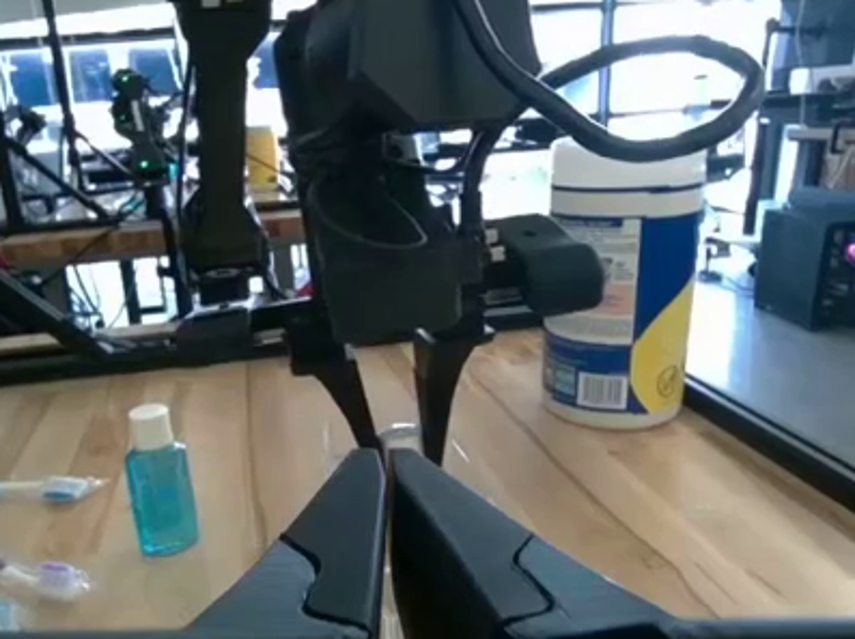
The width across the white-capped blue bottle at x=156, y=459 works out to 4cm.
